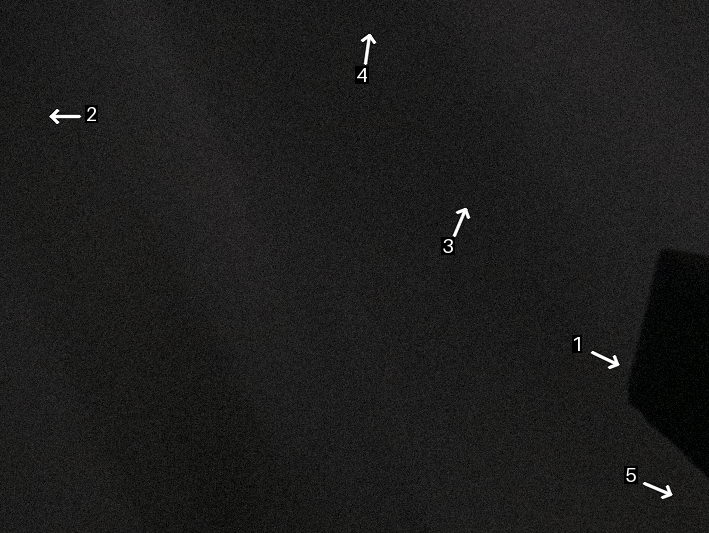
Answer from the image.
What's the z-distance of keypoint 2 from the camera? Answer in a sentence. The z-distance from the camera to keypoint 2 is 15 centimeters.
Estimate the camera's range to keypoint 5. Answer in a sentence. In this image, the depth of keypoint 5 is roughly 16 centimeters.
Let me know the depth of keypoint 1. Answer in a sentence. Keypoint 1 lies at roughly 17 centimeters from the camera.
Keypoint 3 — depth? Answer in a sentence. Keypoint 3 sits 17 centimeters from the camera.
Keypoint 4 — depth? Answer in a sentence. From the lens, keypoint 4 is about 17 centimeters away.
